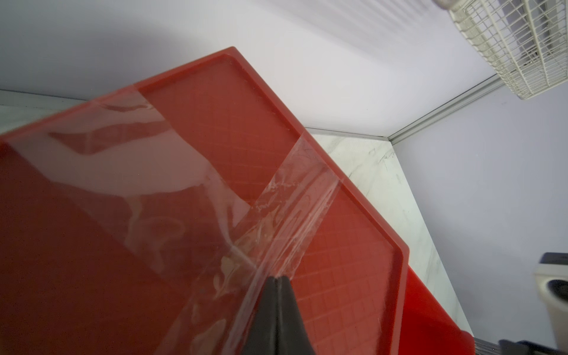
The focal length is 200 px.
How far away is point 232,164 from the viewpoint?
0.346 ft

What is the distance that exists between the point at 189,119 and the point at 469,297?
92.2 centimetres

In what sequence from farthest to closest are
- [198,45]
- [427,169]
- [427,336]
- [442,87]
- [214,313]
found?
[427,169] → [442,87] → [198,45] → [427,336] → [214,313]

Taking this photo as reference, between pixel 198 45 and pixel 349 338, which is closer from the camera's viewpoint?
pixel 349 338

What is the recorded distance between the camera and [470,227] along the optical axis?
0.62 metres

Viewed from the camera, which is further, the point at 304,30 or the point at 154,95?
the point at 304,30

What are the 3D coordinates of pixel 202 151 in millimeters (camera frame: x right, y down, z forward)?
(-38, -11, 100)

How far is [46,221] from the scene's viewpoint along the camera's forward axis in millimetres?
66

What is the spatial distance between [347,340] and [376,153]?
2.074 feet

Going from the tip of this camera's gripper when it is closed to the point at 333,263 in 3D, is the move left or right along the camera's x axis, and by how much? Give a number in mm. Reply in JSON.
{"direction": "right", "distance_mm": 31}

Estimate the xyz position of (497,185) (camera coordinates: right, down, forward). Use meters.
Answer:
(0.624, 0.026, 0.569)

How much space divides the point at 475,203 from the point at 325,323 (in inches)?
30.14

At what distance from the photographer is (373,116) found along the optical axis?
585mm

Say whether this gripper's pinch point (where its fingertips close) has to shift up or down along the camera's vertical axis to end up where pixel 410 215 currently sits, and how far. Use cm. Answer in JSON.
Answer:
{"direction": "down", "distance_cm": 6.9}

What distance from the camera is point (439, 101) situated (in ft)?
2.02

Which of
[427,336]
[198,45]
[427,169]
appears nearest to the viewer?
[427,336]

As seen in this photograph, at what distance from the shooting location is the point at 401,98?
21.03 inches

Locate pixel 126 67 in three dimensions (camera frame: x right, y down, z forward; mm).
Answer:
(-204, -134, 265)

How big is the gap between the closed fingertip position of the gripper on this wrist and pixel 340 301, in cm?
4.2

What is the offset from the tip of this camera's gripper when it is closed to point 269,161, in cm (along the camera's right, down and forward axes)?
(-0.6, -5.8, 2.1)

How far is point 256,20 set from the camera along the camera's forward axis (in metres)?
0.26

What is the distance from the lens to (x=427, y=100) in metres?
0.59

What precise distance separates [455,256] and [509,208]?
20.4cm

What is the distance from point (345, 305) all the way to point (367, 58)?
392mm

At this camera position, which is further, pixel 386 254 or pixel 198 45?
pixel 198 45

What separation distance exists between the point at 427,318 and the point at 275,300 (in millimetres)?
207

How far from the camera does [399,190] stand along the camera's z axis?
0.65 m
